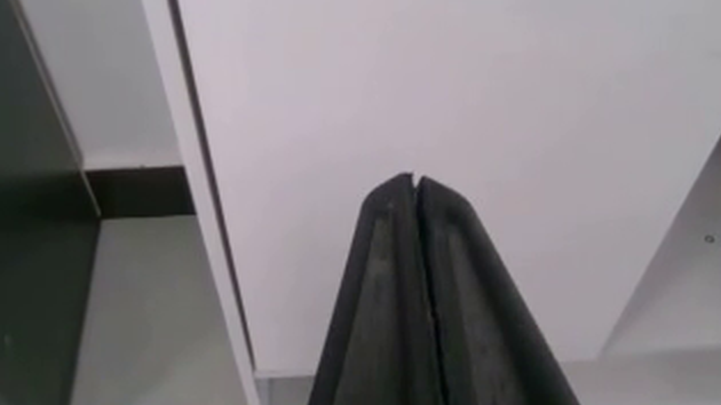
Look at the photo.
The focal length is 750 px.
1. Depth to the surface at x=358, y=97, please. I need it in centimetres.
34.2 centimetres
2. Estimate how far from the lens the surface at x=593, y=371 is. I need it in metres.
0.681 metres
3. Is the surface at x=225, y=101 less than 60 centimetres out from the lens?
Yes
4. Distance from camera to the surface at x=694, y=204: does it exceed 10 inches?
Yes
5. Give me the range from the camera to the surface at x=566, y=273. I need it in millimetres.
465 millimetres
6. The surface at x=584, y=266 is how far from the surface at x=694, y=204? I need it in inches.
9.4 inches
